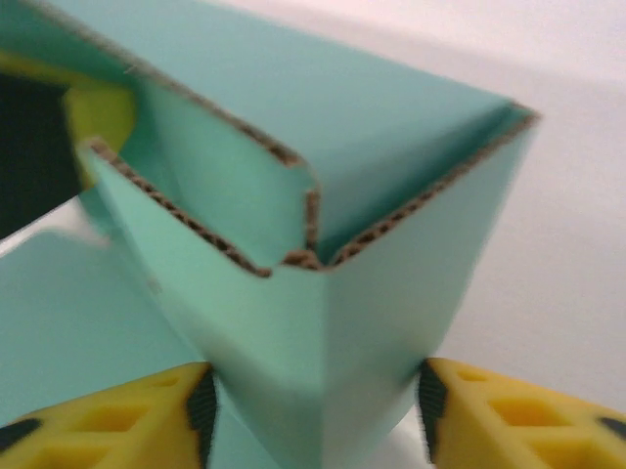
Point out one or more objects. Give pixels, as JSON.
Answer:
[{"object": "box", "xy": [323, 176]}]

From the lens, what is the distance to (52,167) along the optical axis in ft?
0.392

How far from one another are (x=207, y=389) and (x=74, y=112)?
9.9cm

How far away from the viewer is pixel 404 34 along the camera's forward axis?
0.181 m

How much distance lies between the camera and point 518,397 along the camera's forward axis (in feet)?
0.233

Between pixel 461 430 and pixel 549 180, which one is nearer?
pixel 461 430

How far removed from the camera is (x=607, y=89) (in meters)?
0.149

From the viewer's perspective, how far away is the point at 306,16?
0.200m

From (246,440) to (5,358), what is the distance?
0.105 m

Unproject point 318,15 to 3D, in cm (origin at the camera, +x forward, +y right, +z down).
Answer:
(19.8, 0.2, -11.5)

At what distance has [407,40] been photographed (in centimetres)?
18.0

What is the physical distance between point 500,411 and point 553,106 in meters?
0.135

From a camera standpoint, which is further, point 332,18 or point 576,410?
point 332,18

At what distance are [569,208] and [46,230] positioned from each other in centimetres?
23.1

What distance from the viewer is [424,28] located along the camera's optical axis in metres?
0.179

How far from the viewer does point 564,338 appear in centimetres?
13.2

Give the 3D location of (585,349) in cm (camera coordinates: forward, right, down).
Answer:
(13.0, 9.3, 4.0)

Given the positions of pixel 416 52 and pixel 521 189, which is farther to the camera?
pixel 416 52
